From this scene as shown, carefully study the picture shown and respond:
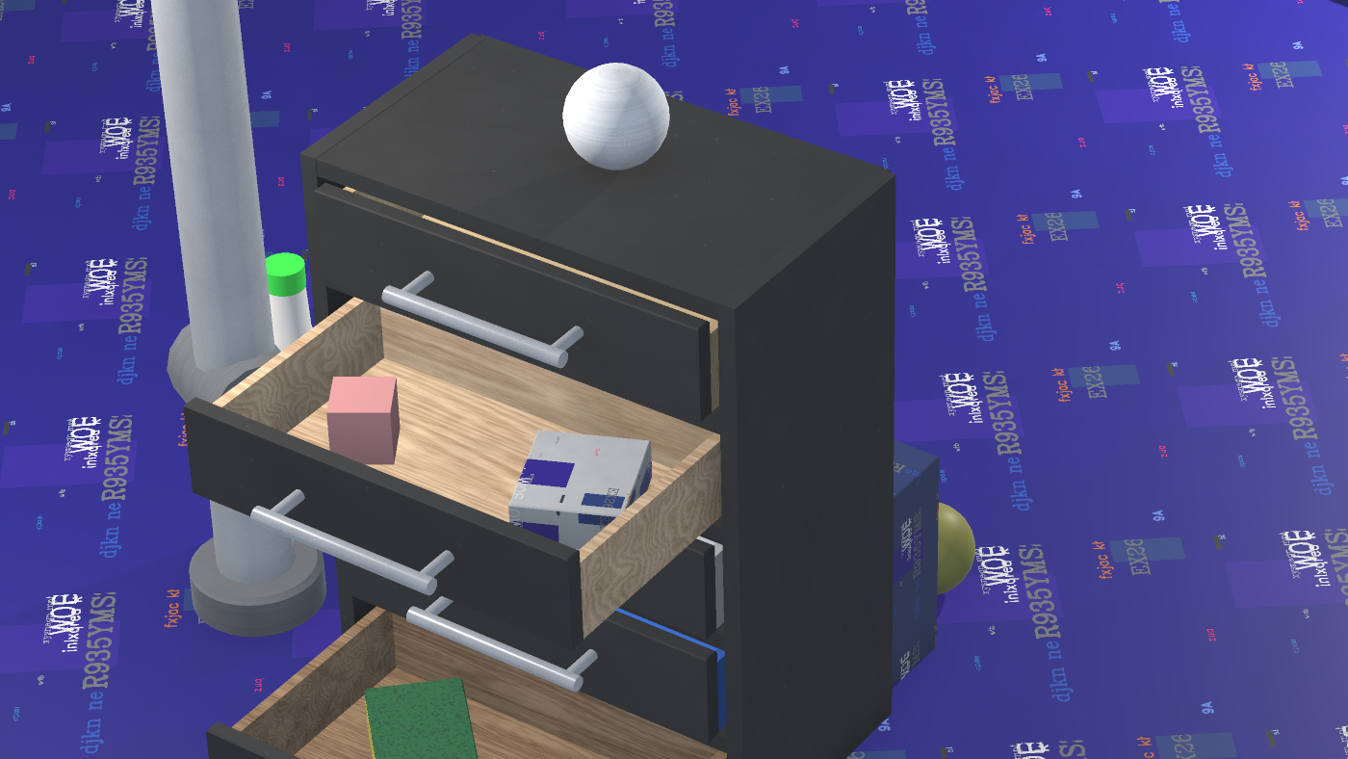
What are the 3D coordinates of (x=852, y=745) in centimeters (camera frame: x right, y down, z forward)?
(12.0, 24.6, 278.9)

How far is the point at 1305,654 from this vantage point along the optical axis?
9.410 ft

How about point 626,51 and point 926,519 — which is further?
point 626,51

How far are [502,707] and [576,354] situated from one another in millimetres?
361

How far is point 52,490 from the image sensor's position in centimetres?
306.3

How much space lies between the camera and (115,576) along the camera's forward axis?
2.974 meters

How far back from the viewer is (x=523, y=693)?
2788 mm

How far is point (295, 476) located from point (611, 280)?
22.9 centimetres

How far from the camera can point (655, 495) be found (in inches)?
98.26

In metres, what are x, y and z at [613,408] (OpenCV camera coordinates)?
(-0.038, 0.019, 2.615)

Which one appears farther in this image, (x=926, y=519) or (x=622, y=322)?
(x=926, y=519)

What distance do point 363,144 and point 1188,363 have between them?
0.811 metres

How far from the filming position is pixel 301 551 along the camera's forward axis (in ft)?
9.630

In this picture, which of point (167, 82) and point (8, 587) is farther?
point (8, 587)

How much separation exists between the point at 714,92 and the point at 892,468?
87.0 centimetres

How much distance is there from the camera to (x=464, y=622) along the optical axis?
2.735m

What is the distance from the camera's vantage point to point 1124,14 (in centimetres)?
361.0
